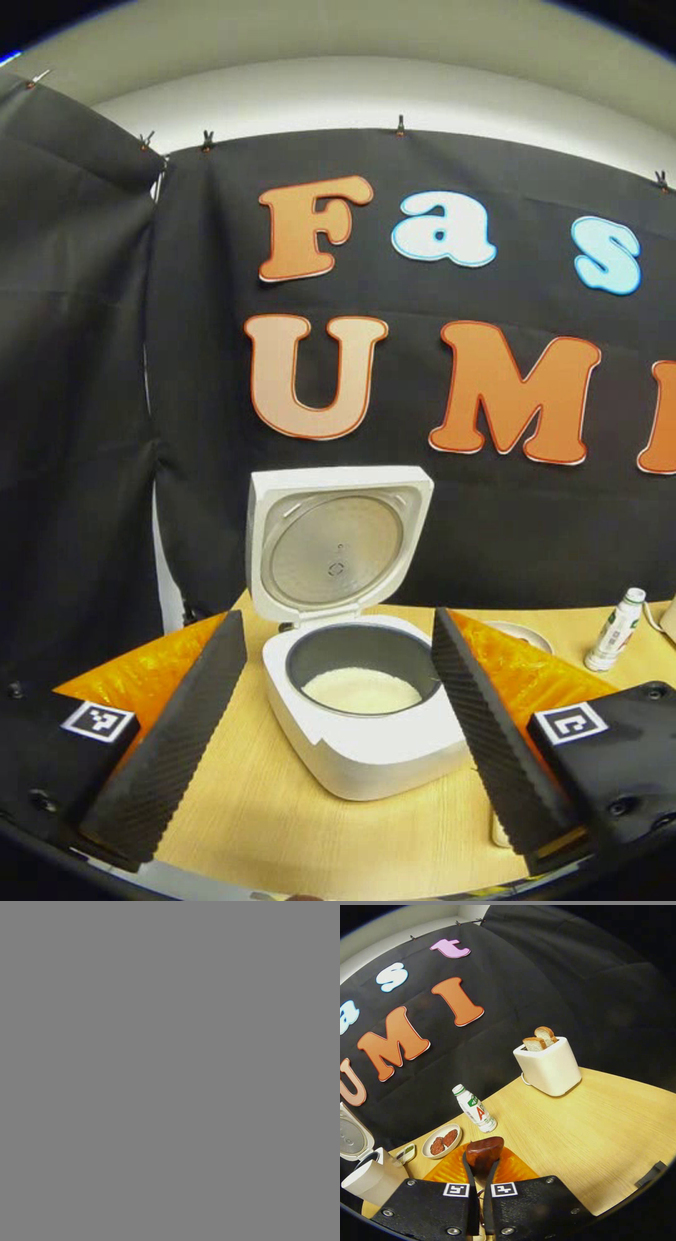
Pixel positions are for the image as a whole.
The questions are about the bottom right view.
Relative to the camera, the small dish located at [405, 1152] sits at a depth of 19.2 in.
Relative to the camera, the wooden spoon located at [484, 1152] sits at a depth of 3.6 in.
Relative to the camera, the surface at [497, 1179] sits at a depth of 2.9 in.
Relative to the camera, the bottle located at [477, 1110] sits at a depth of 16.1 in.
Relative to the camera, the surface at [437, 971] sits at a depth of 21.5 in.
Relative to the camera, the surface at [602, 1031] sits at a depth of 25.6 in.
